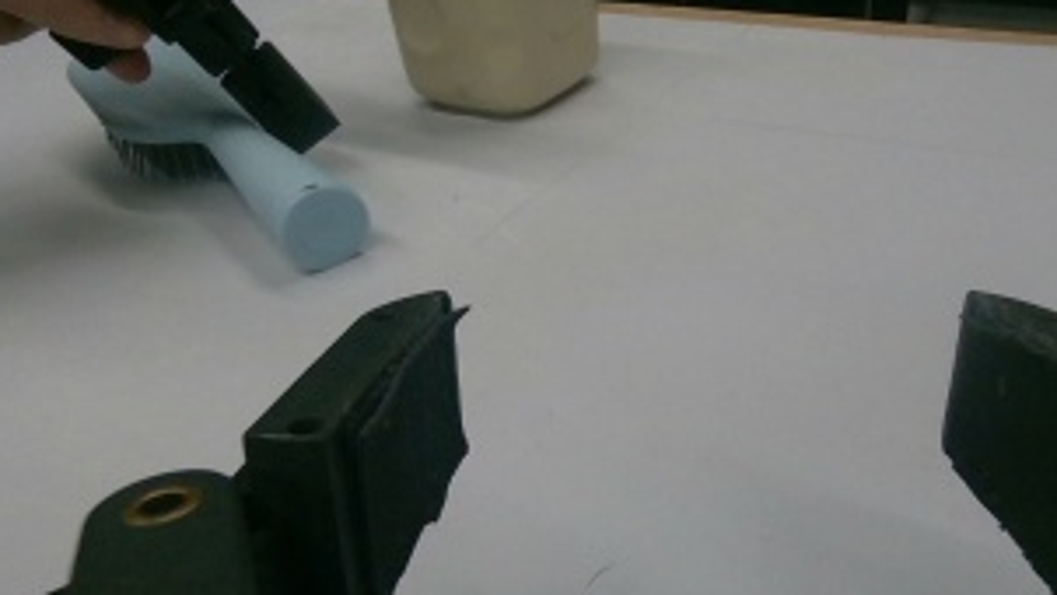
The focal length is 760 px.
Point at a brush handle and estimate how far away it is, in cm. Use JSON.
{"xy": [306, 208], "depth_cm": 25.0}
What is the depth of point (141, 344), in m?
0.23
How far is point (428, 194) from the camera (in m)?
0.30
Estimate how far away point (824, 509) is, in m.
0.17
